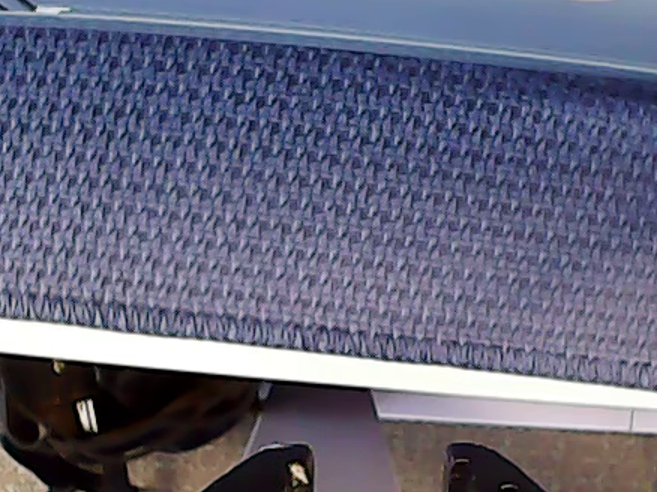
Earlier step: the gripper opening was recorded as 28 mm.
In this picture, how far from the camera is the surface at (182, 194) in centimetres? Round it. 31 cm
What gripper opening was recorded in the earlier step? The gripper opening was recorded as 28 mm.
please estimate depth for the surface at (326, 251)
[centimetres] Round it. 31 cm
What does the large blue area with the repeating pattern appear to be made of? It appears to be made of a woven or knitted textile.
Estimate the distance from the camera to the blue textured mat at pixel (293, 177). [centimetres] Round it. 31 cm
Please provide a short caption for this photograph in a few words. Woven surface above dark gripper fingers
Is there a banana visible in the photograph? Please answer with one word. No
